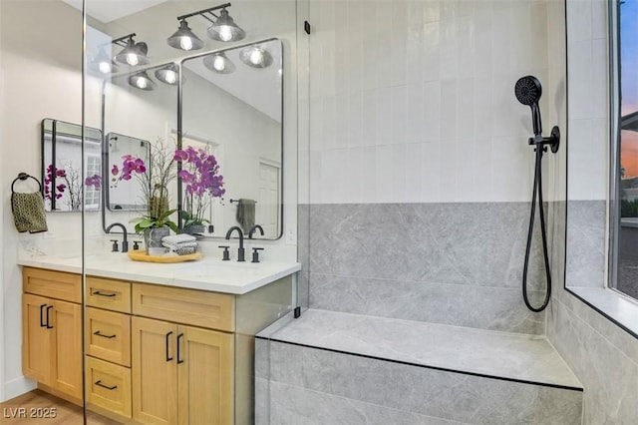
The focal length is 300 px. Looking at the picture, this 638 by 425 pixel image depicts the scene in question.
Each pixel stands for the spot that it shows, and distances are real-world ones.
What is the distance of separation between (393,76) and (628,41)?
99 centimetres

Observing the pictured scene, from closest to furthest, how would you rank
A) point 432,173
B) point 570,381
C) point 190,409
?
point 570,381
point 190,409
point 432,173

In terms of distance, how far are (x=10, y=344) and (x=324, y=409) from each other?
6.76ft

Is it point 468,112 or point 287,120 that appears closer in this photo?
point 468,112

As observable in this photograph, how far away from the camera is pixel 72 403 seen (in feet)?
5.71

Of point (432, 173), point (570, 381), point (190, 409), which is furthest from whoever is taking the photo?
point (432, 173)

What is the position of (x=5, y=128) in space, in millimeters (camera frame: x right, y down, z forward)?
(-1999, -537, 1932)

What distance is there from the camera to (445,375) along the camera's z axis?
1249mm

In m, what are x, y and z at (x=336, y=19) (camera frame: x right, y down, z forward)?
(0.11, -1.23, 1.93)

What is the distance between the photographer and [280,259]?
6.50 feet

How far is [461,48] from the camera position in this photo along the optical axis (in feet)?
5.43

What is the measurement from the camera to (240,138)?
6.53 ft

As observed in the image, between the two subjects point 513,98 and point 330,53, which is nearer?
point 513,98

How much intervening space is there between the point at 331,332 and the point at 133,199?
51.9 inches

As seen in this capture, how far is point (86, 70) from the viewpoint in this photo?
5.08ft

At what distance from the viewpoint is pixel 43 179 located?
2.02m

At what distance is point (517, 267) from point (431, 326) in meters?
0.55

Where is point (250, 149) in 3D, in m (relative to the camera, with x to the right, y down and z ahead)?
(-0.45, -0.41, 1.99)

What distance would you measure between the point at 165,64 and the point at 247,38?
1.84 ft

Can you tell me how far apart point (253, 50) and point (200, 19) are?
1.27 feet

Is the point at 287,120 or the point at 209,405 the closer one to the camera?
the point at 209,405

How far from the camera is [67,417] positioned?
1747mm

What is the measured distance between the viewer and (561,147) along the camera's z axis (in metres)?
1.33
